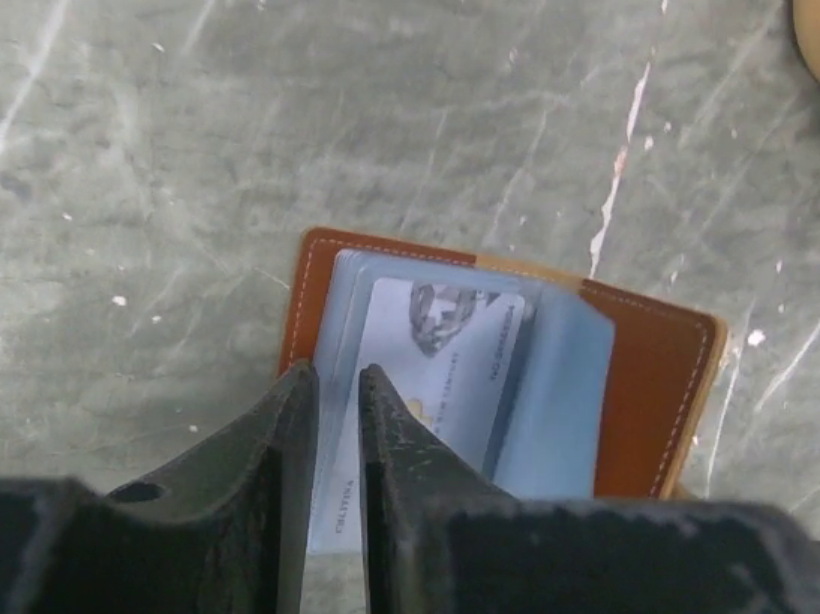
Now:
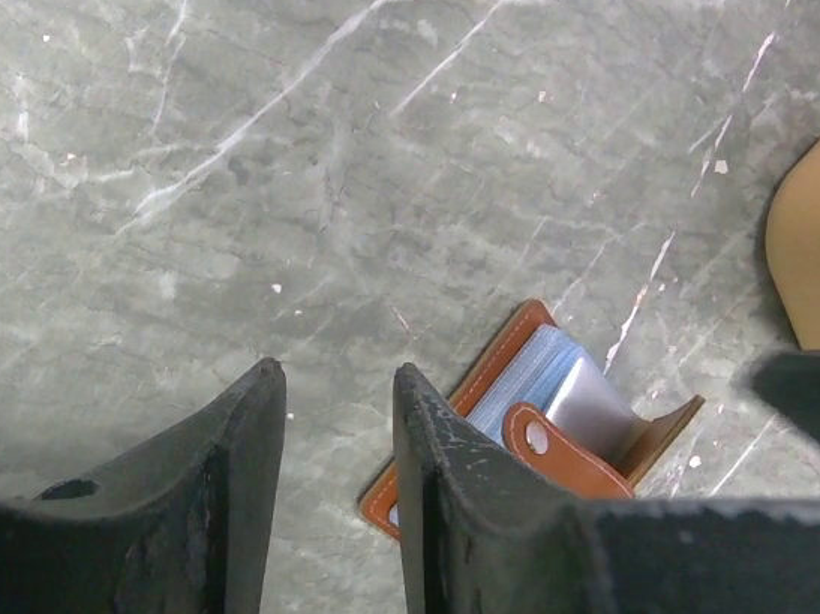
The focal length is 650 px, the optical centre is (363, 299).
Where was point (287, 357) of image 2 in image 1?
[162, 370]
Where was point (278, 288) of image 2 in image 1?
[121, 300]
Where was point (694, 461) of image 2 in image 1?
[755, 337]
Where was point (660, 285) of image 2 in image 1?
[645, 141]
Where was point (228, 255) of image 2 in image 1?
[45, 283]
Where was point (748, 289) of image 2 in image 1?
[786, 106]
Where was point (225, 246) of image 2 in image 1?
[37, 274]
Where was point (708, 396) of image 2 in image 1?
[755, 257]
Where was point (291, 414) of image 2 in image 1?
[194, 425]
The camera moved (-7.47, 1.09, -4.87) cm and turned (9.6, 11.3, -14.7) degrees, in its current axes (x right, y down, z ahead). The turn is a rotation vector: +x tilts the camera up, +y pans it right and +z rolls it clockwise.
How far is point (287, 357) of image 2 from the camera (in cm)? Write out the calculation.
Match in image 1: (162, 370)
Lens distortion: small
With the camera's turn undone = (162, 370) rotated by (-9.6, -11.3, 14.7) degrees = (-25, 416)
Parallax in x = -25 − 287 = -312 px
Pixels from centre = -25 − 363 = -388 px
Depth = (focal length × move right − pixels from centre × move ahead) / parallax = (650 × (-7.47) − (-388) × (-4.87)) / (-312) = (-4855.5 − 1889.56) / (-312) = -6745.06 / (-312) = 21.6 cm
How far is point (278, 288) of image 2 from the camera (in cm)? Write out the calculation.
Match in image 1: (121, 300)
Lens distortion: small
With the camera's turn undone = (121, 300) rotated by (-9.6, -11.3, 14.7) degrees = (-46, 328)
Parallax in x = -46 − 278 = -324 px
Pixels from centre = -46 − 363 = -409 px
Depth = (focal length × move right − pixels from centre × move ahead) / parallax = (650 × (-7.47) − (-409) × (-4.87)) / (-324) = (-4855.5 − 1991.83) / (-324) = -6847.33 / (-324) = 21.1 cm
